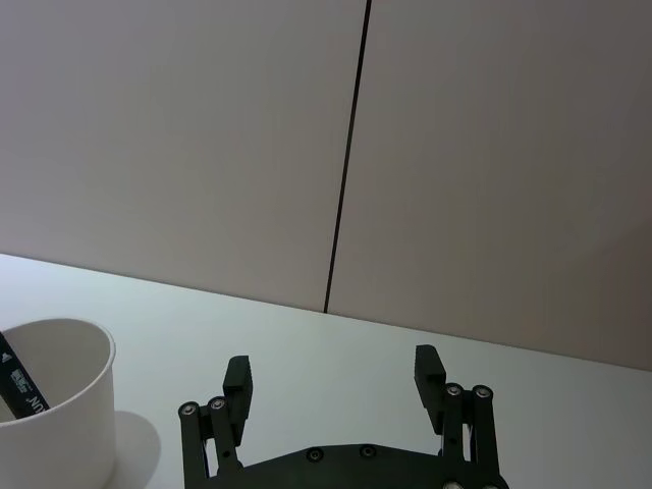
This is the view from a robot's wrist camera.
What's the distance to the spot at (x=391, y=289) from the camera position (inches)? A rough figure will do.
about 18 in

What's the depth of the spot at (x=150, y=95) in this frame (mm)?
about 403 mm

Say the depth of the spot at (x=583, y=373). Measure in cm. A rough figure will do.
about 44 cm

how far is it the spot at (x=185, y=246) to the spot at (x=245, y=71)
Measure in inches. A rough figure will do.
about 8 in

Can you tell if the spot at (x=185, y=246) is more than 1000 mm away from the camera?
no

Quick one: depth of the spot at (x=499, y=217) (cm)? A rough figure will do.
about 40 cm

